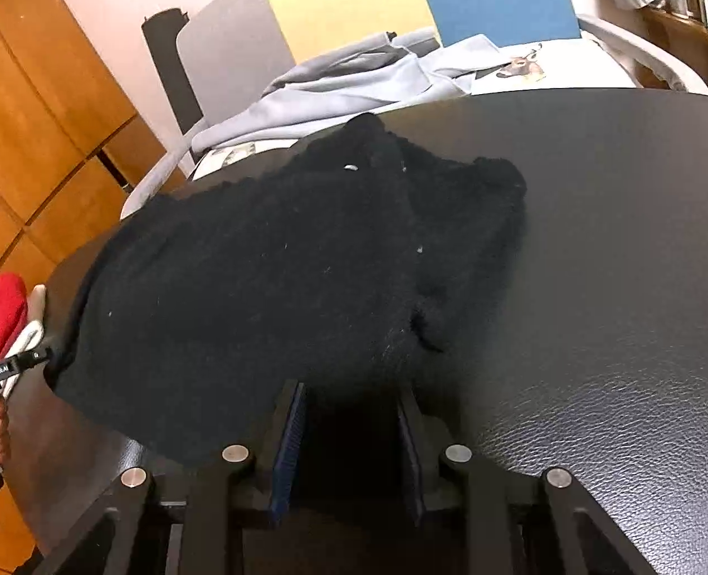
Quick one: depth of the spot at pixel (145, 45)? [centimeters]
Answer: 94.5 cm.
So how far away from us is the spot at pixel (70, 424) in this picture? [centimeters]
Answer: Estimated at 22.6 cm.
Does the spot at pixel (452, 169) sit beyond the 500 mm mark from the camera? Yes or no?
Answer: No.
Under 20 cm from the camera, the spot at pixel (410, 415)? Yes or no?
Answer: Yes.
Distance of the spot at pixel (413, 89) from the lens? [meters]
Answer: The camera is 0.578 m from the spot at pixel (413, 89).
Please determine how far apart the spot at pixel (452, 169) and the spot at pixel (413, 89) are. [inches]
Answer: They're about 18.2 in apart.
